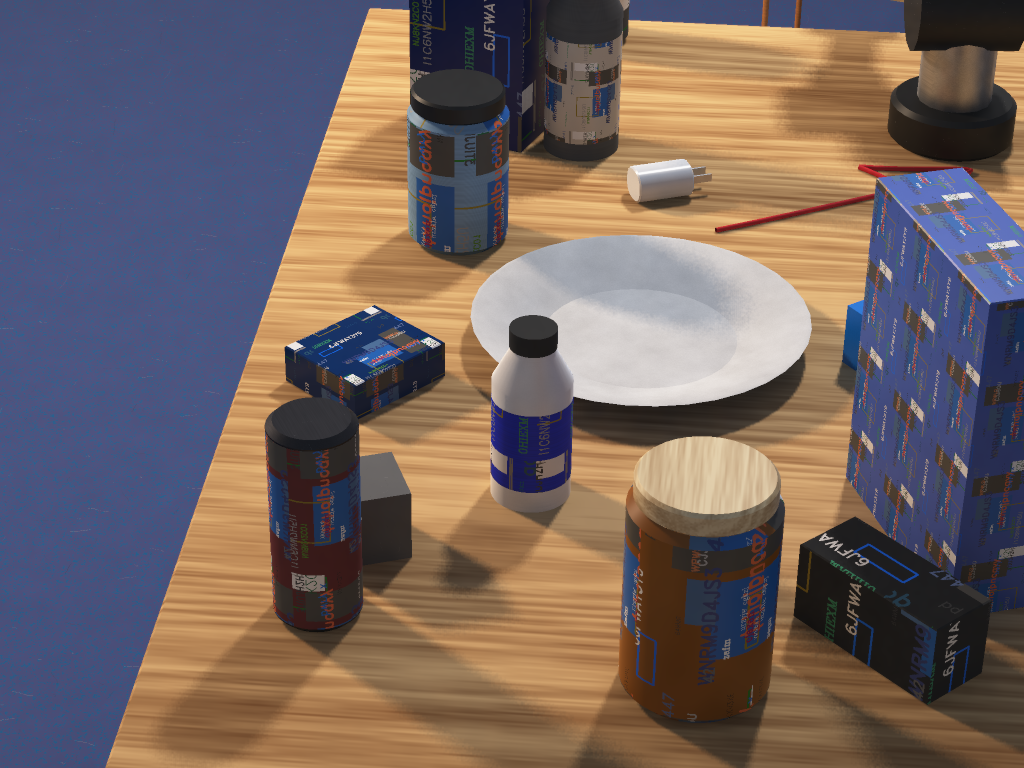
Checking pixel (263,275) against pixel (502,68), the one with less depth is pixel (502,68).
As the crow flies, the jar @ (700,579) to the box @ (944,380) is 0.21 m.
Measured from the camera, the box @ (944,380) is 1.40 m away.
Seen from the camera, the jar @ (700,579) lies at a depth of 1.30 m.
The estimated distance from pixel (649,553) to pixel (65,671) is 1.42 m.
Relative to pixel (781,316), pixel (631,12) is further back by 2.42 m.
